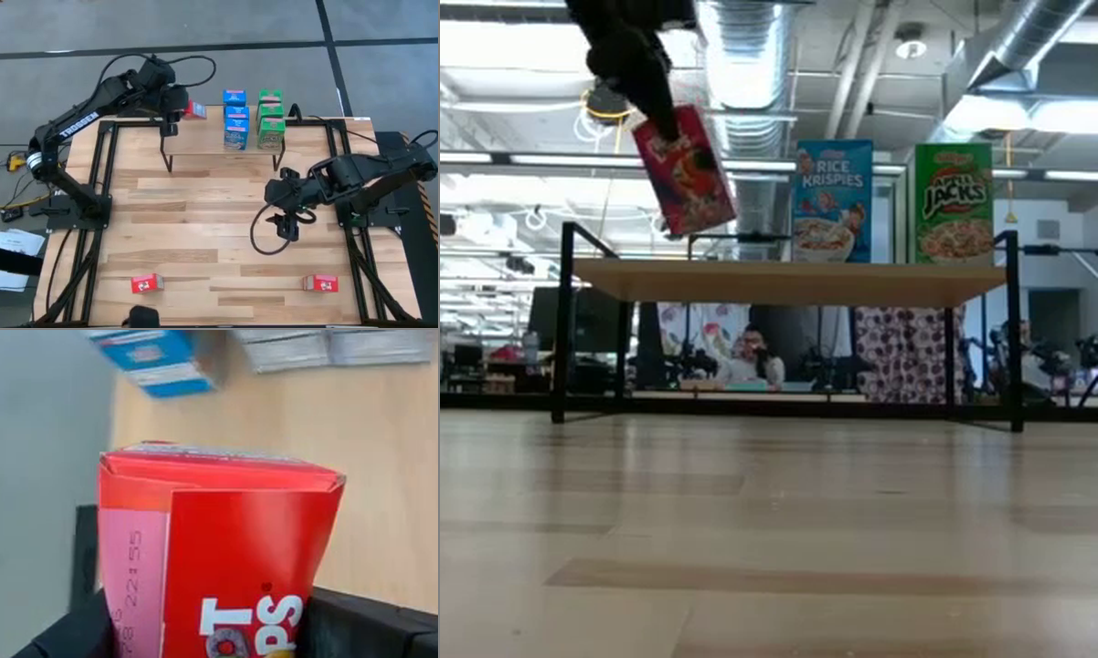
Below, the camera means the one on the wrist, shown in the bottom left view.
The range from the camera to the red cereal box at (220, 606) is 8.1 centimetres.
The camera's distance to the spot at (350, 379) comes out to 26.2 centimetres.
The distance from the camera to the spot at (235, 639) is 8.3 centimetres.
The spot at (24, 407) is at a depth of 161.4 centimetres.
